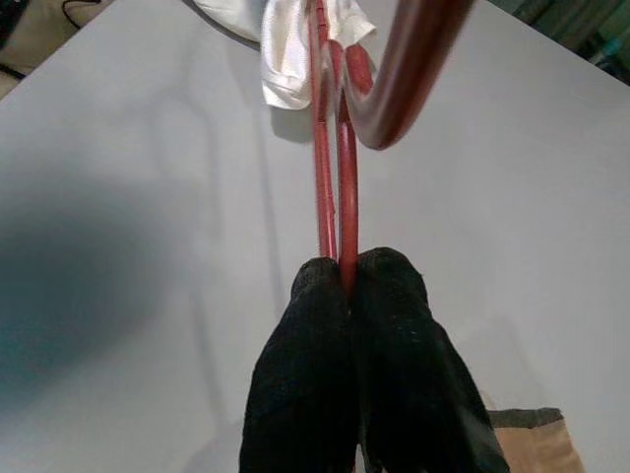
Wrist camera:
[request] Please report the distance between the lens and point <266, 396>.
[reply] About 6.1 centimeters
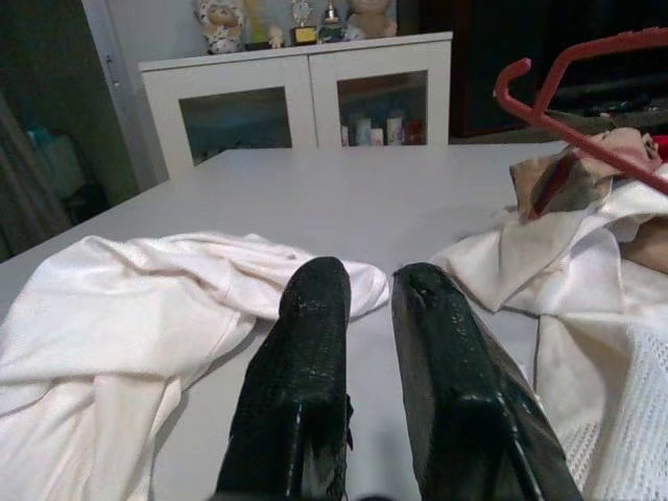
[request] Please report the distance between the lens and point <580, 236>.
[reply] About 27.3 centimeters
